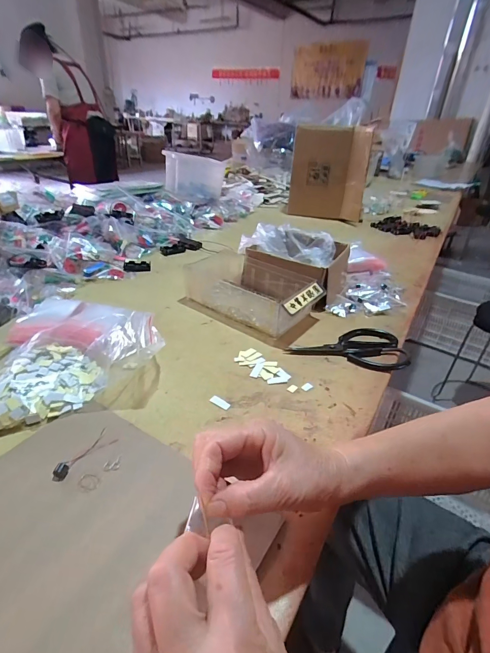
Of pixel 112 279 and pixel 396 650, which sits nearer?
pixel 396 650

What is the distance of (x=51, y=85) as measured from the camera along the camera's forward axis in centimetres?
221.4

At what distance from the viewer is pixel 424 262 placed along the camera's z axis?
0.91m

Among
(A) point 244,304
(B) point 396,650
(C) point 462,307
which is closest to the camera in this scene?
(B) point 396,650

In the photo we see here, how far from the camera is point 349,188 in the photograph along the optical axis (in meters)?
1.18

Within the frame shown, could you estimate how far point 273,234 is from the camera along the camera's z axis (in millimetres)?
726

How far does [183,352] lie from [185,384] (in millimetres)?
70

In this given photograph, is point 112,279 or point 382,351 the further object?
point 112,279

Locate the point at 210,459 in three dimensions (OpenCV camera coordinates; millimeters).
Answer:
(-25, 95, 245)

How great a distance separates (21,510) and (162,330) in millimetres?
299

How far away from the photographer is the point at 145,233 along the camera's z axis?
2.908ft

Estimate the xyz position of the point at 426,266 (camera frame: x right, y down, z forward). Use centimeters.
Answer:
(46.7, -15.5, 87.9)

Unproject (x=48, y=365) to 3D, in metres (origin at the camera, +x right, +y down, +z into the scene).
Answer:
(-0.254, 0.051, 0.441)

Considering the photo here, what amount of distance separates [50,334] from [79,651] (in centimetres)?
34.4

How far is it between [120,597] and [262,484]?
14.1 centimetres

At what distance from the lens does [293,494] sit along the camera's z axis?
0.24 metres

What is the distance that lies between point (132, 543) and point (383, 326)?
19.84 inches

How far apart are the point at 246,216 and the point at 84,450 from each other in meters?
1.02

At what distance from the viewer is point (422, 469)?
0.30 m

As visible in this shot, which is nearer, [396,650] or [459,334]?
[396,650]

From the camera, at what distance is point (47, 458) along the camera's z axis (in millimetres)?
358

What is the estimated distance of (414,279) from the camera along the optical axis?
79.9 cm

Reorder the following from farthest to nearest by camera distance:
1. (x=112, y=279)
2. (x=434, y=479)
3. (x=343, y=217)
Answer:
(x=343, y=217) → (x=112, y=279) → (x=434, y=479)
